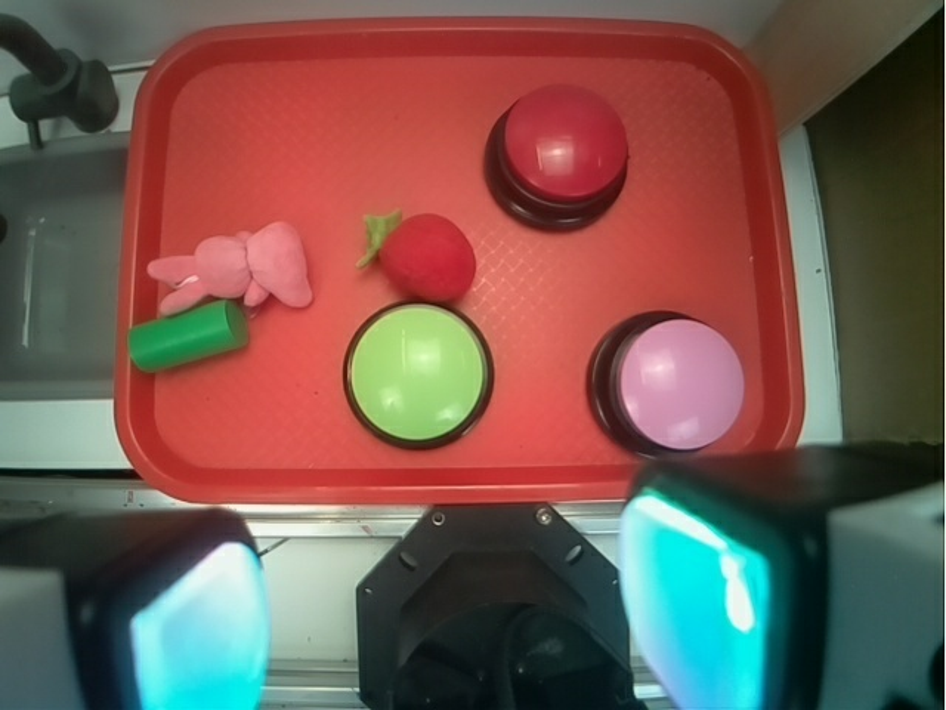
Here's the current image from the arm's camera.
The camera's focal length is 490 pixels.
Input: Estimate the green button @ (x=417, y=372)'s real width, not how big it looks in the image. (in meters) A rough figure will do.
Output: approximately 0.08 m
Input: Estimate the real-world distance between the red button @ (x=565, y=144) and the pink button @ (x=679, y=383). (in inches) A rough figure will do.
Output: approximately 6 in
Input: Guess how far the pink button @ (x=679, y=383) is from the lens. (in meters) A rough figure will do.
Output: approximately 0.26 m
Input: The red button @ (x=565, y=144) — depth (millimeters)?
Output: approximately 267 mm
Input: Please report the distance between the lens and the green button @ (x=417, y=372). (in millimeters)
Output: approximately 262 mm
